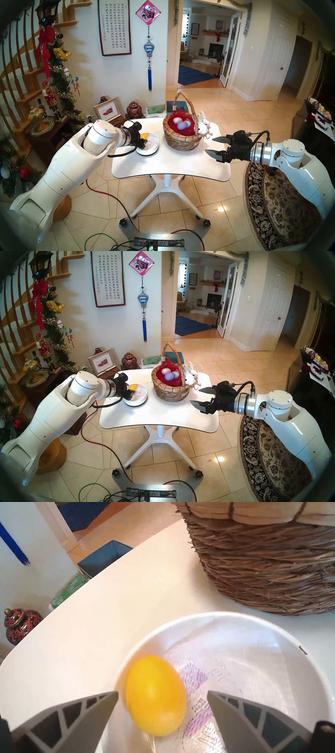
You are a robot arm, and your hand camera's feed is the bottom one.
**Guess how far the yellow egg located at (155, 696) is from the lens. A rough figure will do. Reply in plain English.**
Relative to the camera, the yellow egg located at (155, 696) sits at a depth of 5 inches.

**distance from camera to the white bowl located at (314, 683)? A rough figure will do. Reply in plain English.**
The white bowl located at (314, 683) sits 5 inches from the camera.

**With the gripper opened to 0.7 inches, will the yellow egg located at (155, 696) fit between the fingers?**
Nope

